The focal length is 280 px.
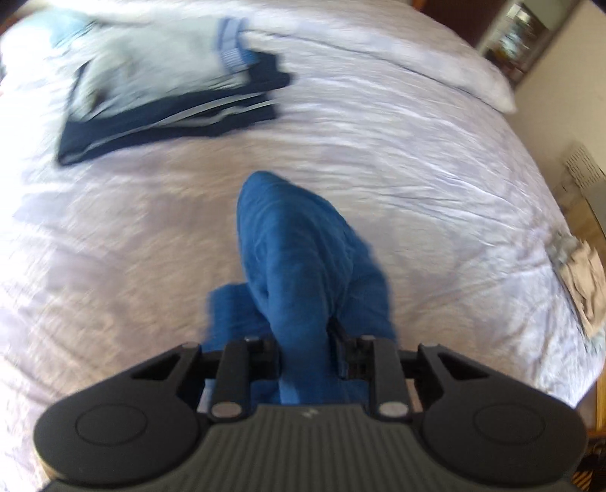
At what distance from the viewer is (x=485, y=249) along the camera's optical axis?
1.280ft

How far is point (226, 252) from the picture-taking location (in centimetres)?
25.8

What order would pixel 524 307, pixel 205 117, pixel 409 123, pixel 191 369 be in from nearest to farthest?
pixel 191 369 → pixel 205 117 → pixel 524 307 → pixel 409 123

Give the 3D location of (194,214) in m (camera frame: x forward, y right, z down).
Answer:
(0.264, -0.116, -0.045)

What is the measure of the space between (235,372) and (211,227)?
0.696 ft

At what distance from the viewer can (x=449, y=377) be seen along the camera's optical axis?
0.229 feet

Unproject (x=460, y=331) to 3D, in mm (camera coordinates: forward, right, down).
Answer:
(298, 181, 87)

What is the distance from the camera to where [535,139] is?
4.372 feet

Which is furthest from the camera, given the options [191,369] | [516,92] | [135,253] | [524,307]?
[516,92]

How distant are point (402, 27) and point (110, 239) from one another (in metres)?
1.018

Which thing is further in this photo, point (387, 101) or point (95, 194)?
point (387, 101)

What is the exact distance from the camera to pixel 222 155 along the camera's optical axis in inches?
12.22

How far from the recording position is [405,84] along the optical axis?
60.4 centimetres

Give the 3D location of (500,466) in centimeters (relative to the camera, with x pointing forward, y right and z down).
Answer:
(3.5, 3.8, 4.1)

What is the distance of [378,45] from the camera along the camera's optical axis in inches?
23.45

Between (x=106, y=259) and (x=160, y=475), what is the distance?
0.242 metres

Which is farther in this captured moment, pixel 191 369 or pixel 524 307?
pixel 524 307

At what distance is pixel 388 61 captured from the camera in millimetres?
646

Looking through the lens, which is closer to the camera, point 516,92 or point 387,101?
point 387,101

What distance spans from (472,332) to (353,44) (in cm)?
72.9

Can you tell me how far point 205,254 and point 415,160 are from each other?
14.54 inches

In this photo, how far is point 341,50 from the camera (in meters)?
0.602

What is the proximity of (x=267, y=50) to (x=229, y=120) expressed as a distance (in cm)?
32.7
